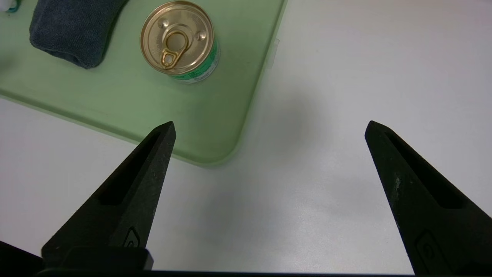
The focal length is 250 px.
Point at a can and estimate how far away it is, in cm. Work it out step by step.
Pixel: (178, 41)
Edge pixels: (143, 54), (213, 32)
Size in pixels = sqrt((213 - 143)^2 + (54 - 32)^2) = 73 px
Actual size: about 6.4 cm
Distance = focal length * actual size / size in pixels = 250 * 6.4 / 73 = 21.9 cm
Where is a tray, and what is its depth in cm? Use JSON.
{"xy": [120, 98], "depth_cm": 25.3}
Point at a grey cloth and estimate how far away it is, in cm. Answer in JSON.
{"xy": [70, 26], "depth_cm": 21.6}
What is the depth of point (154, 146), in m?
0.097
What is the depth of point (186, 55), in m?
0.213
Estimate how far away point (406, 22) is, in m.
0.234
